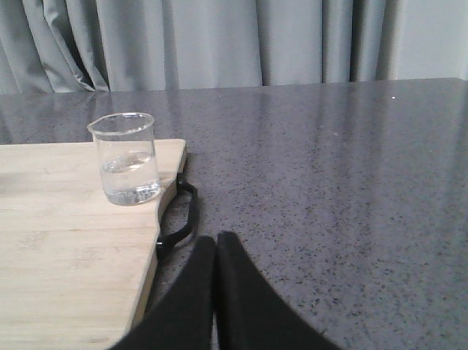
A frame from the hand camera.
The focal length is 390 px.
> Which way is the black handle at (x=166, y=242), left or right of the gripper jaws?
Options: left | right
left
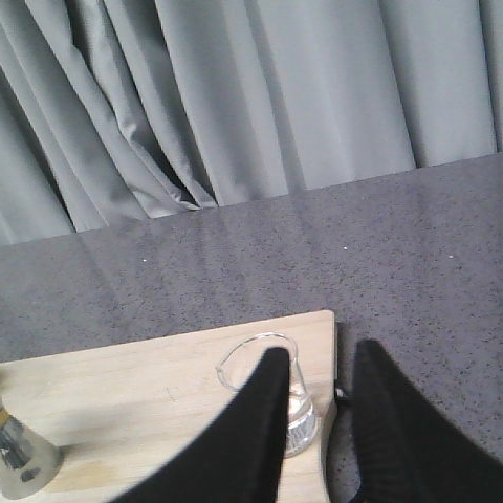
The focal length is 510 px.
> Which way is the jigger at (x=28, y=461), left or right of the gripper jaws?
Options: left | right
left
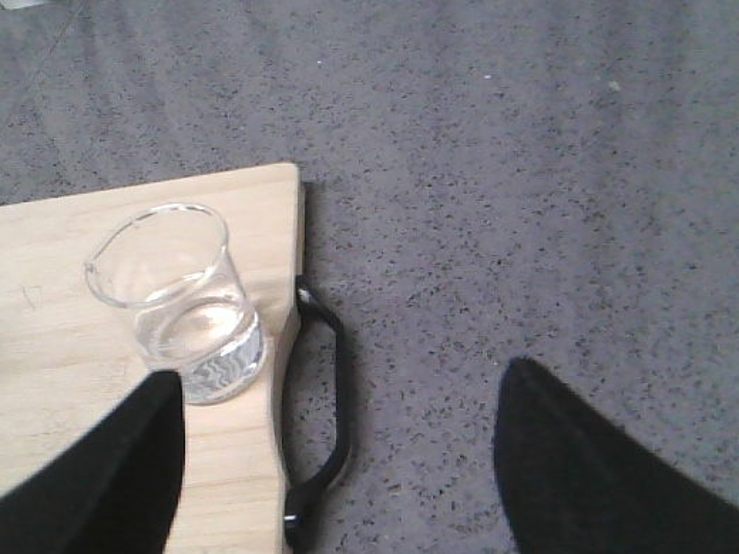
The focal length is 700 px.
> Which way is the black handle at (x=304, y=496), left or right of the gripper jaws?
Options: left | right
left
